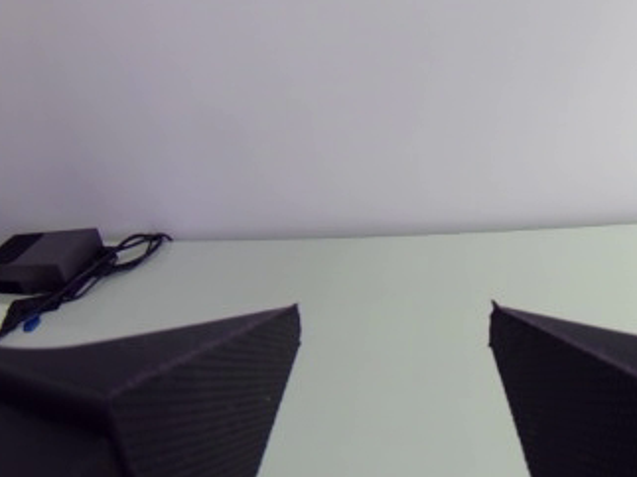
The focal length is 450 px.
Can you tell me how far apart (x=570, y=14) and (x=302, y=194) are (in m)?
0.42

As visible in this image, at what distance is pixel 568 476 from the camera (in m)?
0.07

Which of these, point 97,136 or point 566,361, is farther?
point 97,136

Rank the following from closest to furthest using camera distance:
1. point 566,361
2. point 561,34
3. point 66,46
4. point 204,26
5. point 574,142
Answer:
1. point 566,361
2. point 561,34
3. point 574,142
4. point 204,26
5. point 66,46

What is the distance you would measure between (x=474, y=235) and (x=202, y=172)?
399 mm

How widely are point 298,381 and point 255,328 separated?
0.32m

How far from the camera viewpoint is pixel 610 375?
6.1 centimetres

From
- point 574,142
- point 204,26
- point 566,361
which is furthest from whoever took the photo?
point 204,26

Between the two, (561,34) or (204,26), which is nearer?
(561,34)

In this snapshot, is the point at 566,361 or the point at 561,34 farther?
the point at 561,34

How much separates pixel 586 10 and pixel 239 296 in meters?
0.54

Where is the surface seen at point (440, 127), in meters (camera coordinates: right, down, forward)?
(0.149, -0.137, 0.525)

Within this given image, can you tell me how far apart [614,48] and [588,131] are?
0.369 ft

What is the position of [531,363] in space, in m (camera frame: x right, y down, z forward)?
(0.048, 0.030, 0.092)

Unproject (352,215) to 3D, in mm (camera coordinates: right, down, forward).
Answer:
(46, -31, 619)

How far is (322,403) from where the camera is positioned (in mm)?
369

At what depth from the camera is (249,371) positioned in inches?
3.80

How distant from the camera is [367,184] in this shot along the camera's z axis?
590mm

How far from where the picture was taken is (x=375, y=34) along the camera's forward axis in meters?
0.49

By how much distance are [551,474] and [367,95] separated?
1.658 ft

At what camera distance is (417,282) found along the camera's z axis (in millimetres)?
495

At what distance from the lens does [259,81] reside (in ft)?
1.82

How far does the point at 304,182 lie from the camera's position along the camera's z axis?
612mm
